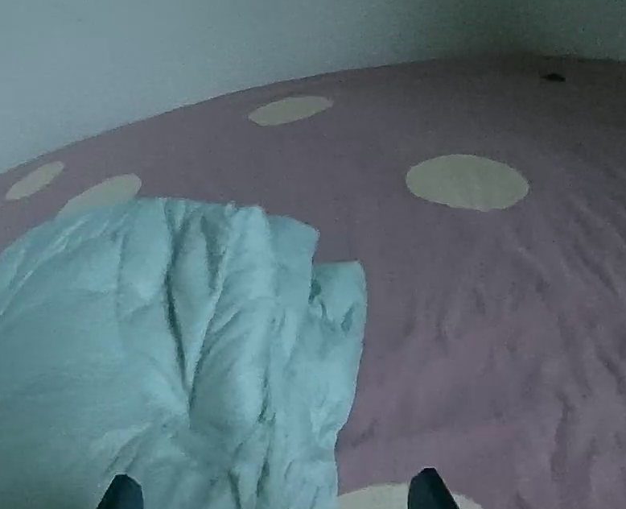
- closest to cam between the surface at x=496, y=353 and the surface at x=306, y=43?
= surface at x=496, y=353
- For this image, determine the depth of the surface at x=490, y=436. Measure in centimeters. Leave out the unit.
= 23.6
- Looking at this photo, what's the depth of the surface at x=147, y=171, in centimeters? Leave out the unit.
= 62.7
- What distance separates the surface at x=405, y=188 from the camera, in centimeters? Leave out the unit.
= 46.3
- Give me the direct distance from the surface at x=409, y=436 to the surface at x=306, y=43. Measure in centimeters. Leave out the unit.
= 73.4
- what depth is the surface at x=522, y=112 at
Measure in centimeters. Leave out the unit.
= 60.2
